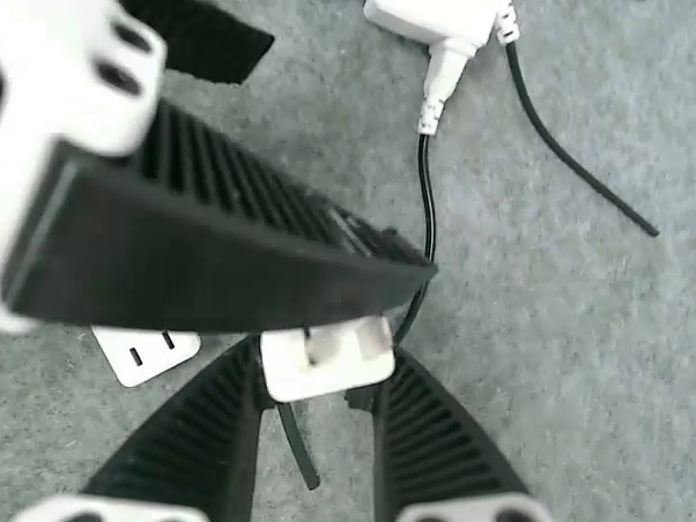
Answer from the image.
- Where along the depth axis is pixel (x=174, y=355), counting from the camera? Give it in cm. Round it.
- around 19 cm
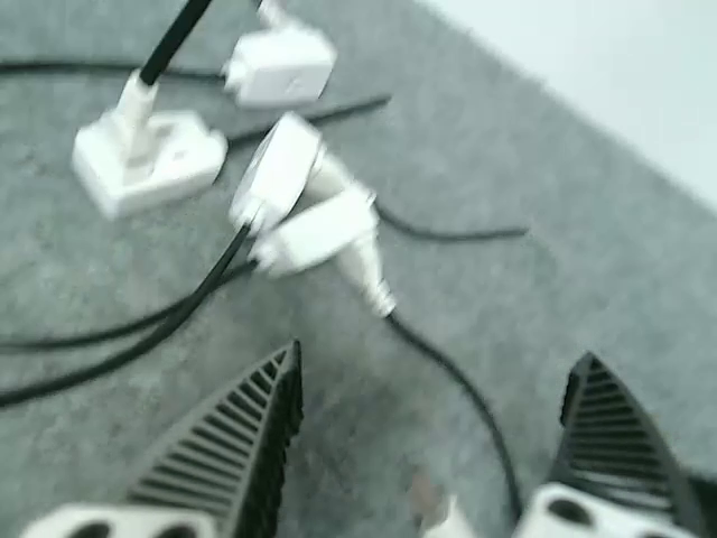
- Where along the depth axis is pixel (x=420, y=94), counting from the camera? Give it in cm. Round it.
- around 33 cm
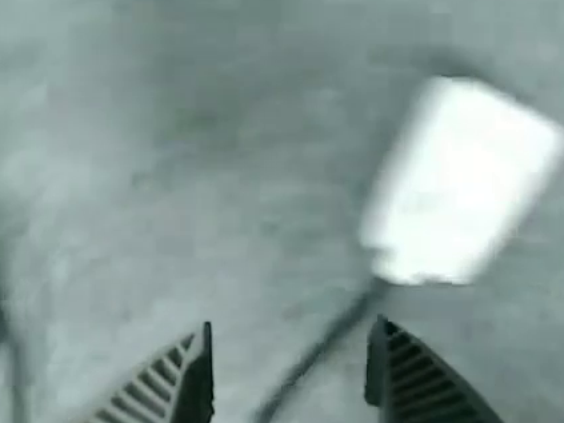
- Where along the depth axis is pixel (x=158, y=376), counting from the camera? Give it in cm. Round it.
- around 10 cm
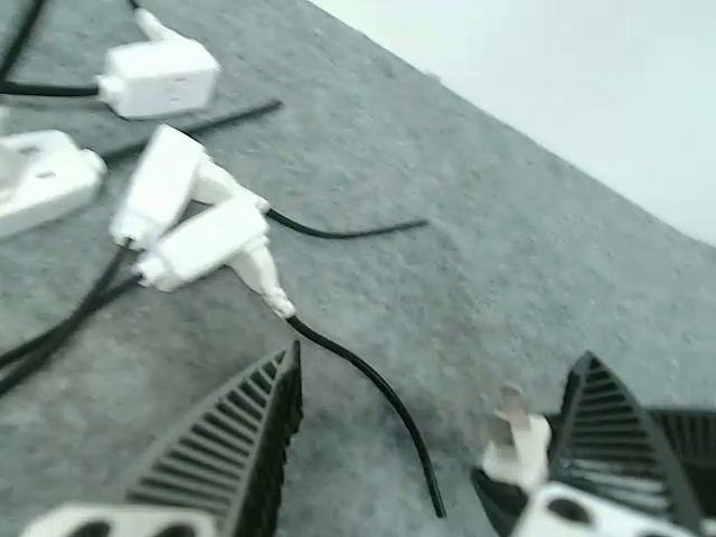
- Where along the depth axis is pixel (x=685, y=404), counting from the camera? Give it in cm. Round it.
- around 43 cm
